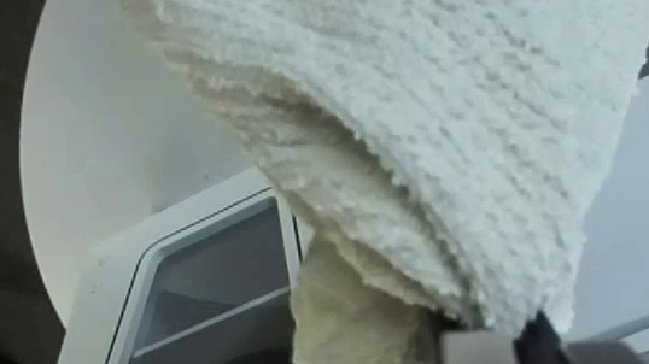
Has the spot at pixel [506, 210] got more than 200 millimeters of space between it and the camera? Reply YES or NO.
NO
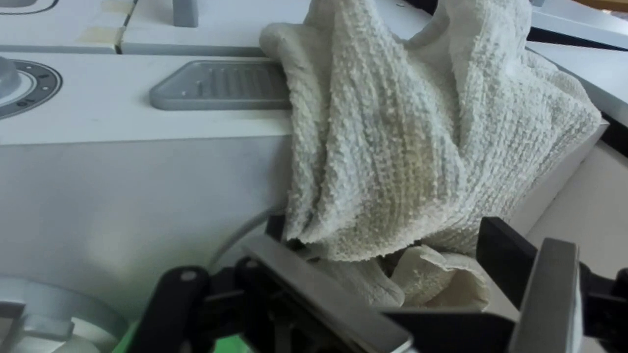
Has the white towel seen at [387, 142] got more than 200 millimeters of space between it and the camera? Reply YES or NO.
NO
